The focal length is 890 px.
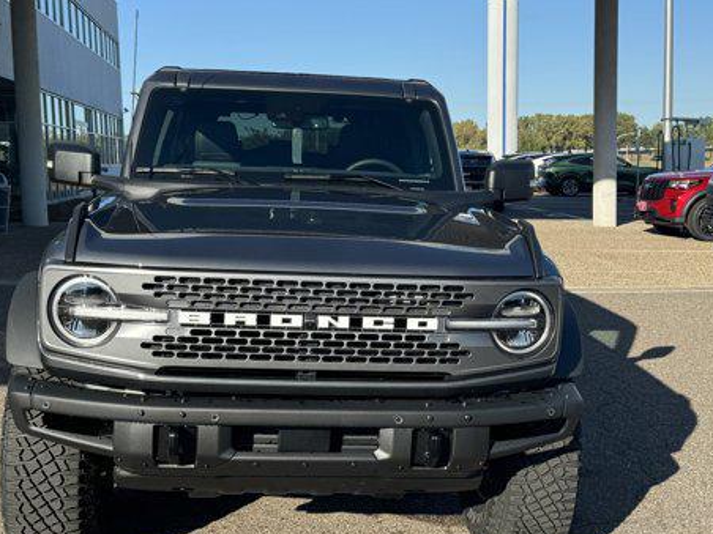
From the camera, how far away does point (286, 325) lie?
2786mm

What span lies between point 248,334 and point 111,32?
39403 millimetres

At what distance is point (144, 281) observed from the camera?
9.10ft

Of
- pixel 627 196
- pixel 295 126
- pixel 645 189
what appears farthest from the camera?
pixel 627 196

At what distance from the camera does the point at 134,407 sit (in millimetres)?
2687

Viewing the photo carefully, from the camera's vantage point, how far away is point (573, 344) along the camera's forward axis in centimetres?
314

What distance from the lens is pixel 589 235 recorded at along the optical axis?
1719 centimetres

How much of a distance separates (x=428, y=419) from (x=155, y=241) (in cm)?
105

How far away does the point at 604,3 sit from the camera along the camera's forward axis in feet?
61.2

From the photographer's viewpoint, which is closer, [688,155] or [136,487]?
[136,487]

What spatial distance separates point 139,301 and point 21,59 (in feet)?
55.3

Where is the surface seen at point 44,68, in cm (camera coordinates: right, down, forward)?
(-863, -550, 2438)

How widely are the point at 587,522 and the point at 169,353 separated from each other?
210 cm

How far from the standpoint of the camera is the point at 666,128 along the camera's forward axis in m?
29.7

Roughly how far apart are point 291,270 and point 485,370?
2.34 feet

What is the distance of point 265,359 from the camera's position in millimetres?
2785

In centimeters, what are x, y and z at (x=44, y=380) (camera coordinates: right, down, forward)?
(-100, 36, 284)

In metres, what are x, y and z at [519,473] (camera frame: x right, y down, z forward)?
(0.59, 0.75, 3.24)

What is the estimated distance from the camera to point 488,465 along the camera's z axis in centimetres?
314

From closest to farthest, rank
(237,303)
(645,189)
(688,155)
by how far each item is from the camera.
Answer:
(237,303) < (645,189) < (688,155)

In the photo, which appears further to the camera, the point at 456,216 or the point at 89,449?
the point at 456,216

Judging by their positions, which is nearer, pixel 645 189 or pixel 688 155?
pixel 645 189

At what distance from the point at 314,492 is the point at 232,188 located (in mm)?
1488
